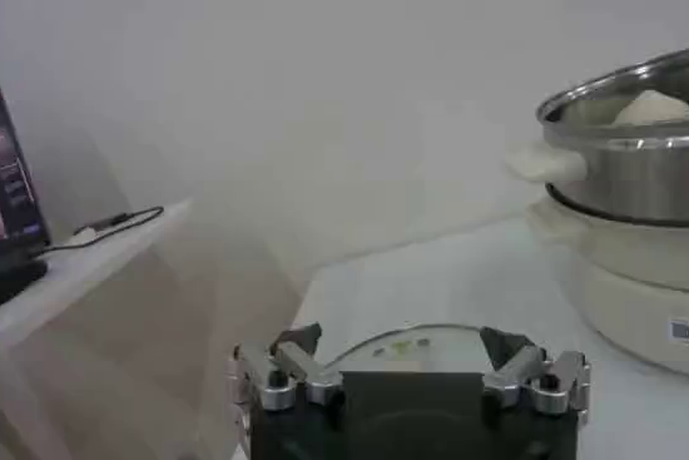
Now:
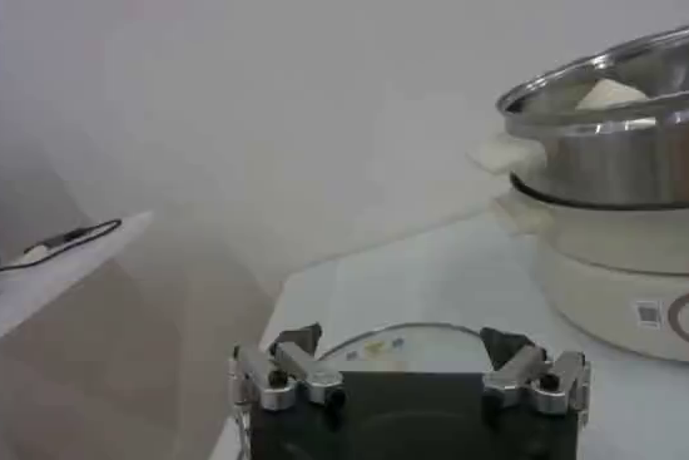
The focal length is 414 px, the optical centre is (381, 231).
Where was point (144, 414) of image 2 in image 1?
[173, 394]
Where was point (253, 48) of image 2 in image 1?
[295, 47]
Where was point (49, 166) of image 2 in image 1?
[99, 153]
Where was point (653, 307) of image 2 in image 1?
[687, 324]
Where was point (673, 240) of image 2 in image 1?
out of view
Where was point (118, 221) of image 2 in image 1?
[160, 208]
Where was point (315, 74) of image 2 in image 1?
[353, 74]
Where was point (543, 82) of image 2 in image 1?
[583, 90]
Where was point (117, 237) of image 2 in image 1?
[158, 225]
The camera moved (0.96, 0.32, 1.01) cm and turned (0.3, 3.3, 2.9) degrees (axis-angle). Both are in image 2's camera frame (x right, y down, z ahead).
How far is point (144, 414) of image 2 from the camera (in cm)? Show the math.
Match in image 1: (173, 394)
Lens distortion: small
Corrected for the turn = (173, 394) rotated by (-0.3, -3.3, -2.9) degrees = (151, 413)
Disparity in x = 151 - 144 = 7 px, too small to triangulate
Estimated depth ≈ 95.8 cm
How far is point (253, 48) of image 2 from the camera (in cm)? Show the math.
Match in image 1: (295, 47)
Lens distortion: small
Corrected for the turn = (295, 47) rotated by (-0.3, -3.3, -2.9) degrees = (261, 52)
Disparity in x = 261 - 253 = 8 px, too small to triangulate
Estimated depth ≈ 63.4 cm
